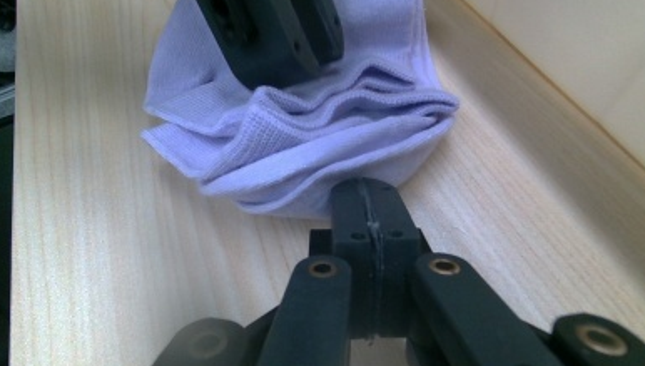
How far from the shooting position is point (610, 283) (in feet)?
0.318

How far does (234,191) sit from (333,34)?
5.1 cm

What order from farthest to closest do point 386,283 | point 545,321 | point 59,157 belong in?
point 59,157, point 545,321, point 386,283

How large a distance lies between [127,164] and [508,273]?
0.444ft

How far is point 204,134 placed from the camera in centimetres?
9.6

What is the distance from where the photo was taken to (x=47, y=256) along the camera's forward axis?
122 mm

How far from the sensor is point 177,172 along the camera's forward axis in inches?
5.23

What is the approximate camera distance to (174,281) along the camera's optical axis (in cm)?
11.3

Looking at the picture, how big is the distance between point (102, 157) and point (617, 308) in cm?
17.5

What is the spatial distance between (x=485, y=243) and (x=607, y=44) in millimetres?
66

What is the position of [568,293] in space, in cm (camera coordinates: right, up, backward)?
(6.7, -3.0, -9.7)

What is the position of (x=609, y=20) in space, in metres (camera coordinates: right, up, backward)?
(0.078, 0.044, -0.098)

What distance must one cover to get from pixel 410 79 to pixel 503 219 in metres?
0.051

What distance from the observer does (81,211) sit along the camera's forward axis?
0.130 m

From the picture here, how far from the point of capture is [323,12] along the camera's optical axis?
0.323ft

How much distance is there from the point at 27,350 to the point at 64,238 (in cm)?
3.5

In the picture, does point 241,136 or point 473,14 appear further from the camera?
point 473,14

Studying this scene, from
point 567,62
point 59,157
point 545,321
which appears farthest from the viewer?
point 59,157

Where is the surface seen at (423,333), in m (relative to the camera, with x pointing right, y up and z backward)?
(0.019, -0.028, -0.067)

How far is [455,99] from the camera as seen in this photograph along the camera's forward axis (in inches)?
3.85

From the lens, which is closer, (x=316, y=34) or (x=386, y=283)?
(x=386, y=283)

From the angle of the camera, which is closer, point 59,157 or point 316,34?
point 316,34

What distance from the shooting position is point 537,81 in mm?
133
